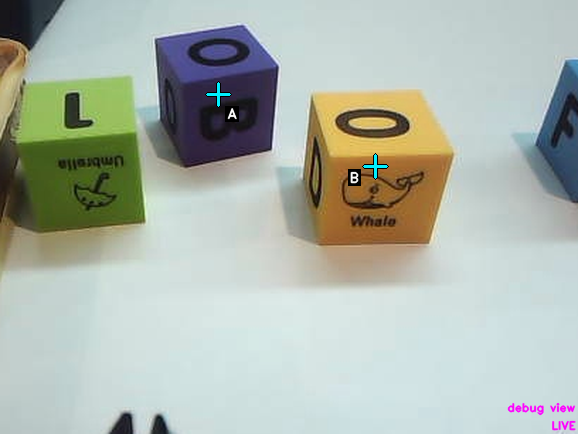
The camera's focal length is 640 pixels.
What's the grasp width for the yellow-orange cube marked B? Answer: 6.8 centimeters
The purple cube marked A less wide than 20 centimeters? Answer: yes
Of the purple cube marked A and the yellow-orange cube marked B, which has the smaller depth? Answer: the yellow-orange cube
